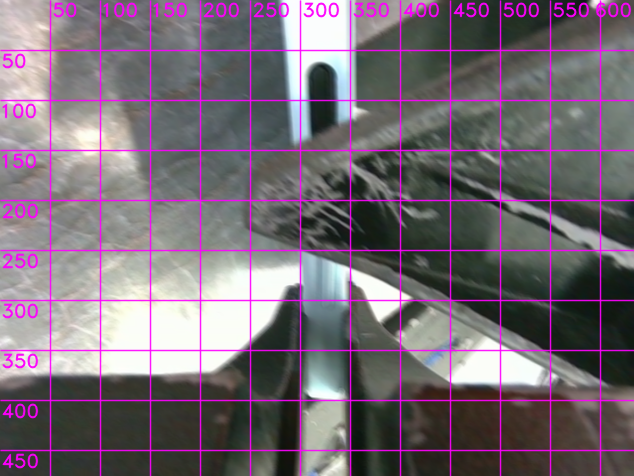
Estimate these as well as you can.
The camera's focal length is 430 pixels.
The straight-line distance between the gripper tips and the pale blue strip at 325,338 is 5.4 cm.
